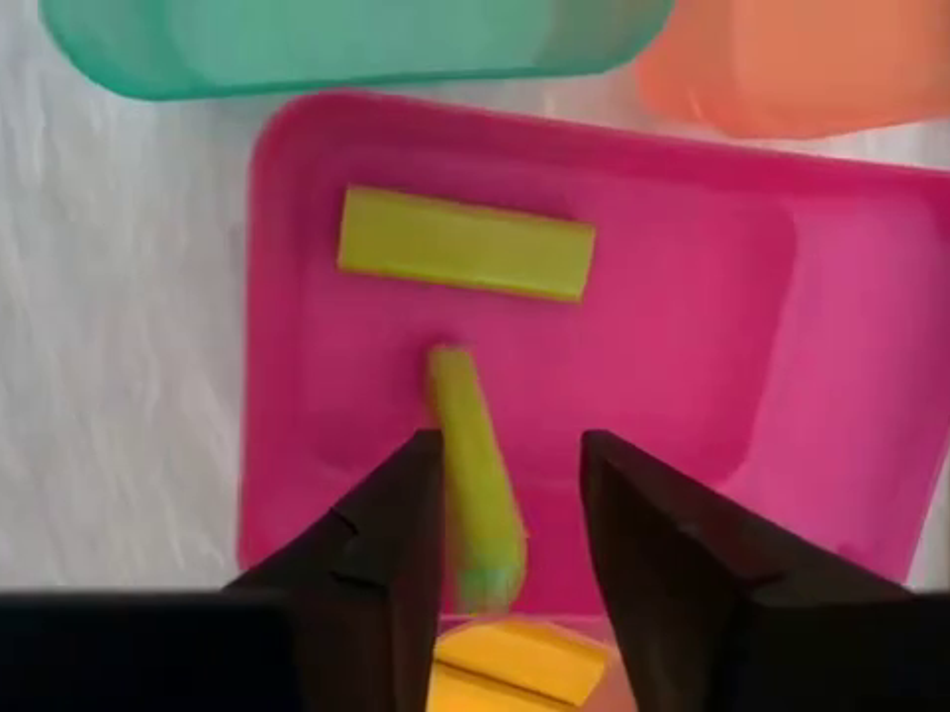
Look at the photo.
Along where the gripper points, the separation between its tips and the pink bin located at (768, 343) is 12 cm.
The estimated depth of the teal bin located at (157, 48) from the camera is 19 cm.
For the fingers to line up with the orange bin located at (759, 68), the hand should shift 9 cm to the right.
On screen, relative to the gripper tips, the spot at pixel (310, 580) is lower.
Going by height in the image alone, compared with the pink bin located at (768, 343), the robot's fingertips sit lower.
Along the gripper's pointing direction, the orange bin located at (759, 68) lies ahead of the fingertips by 13 cm.
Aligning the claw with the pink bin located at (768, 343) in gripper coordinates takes 11 cm to the right and 2 cm down.
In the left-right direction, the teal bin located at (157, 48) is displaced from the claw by 9 cm to the left.
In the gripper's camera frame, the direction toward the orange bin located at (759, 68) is up.
